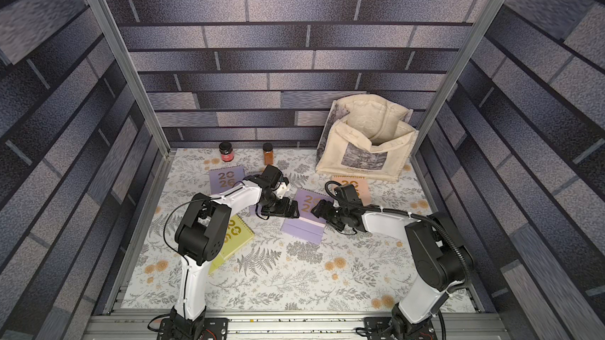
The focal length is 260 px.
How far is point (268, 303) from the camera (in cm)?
81.2
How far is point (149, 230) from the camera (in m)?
0.969
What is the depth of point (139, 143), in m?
1.052
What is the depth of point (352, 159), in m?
1.038
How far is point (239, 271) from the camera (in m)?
0.873
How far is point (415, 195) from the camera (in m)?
1.067
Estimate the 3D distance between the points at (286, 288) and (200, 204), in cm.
45.8
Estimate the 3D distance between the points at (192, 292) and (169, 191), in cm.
57.7
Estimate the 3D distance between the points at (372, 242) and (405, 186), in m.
0.323
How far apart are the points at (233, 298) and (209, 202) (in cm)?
40.1
